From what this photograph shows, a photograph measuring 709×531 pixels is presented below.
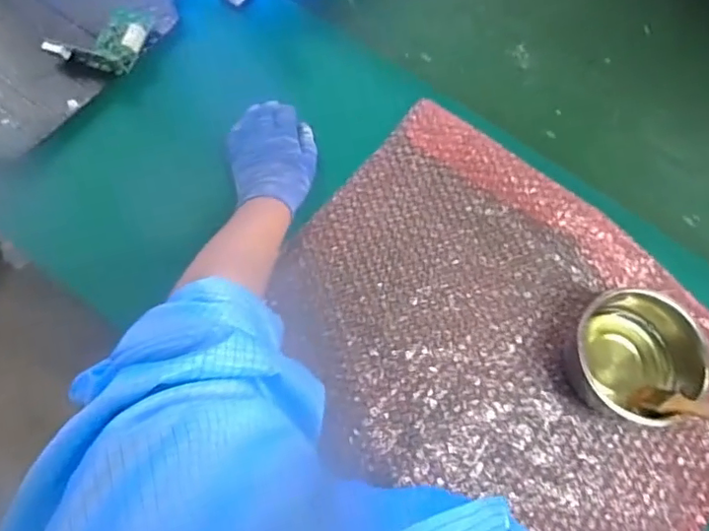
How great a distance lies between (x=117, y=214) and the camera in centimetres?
60.0

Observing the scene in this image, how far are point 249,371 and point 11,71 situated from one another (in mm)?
596

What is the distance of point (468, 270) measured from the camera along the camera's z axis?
2.006 feet

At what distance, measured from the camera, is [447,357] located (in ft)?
1.909

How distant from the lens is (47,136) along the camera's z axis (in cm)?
62.2

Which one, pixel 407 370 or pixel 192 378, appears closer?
pixel 192 378

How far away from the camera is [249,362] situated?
310 mm

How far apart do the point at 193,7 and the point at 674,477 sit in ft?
2.555

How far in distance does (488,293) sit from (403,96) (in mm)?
269

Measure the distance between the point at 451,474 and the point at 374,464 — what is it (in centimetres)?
7.6

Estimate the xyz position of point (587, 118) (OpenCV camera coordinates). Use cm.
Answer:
(29.4, -18.6, 68.0)

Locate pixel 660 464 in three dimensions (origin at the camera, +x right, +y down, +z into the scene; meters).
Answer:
(0.303, 0.196, 0.564)

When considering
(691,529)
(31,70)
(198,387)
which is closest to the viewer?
(198,387)

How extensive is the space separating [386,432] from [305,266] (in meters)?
0.187

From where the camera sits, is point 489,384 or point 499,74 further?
point 499,74

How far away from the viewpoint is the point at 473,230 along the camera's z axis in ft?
2.052

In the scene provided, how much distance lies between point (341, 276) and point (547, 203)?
24.6 cm

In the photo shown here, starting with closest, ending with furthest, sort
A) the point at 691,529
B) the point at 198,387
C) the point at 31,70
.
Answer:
the point at 198,387
the point at 691,529
the point at 31,70

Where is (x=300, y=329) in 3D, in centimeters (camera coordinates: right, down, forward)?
(-5.6, 6.5, 58.0)

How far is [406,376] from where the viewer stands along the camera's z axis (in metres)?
0.575

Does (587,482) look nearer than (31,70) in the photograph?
Yes

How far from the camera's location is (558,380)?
1.897 feet

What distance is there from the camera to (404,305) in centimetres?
59.5
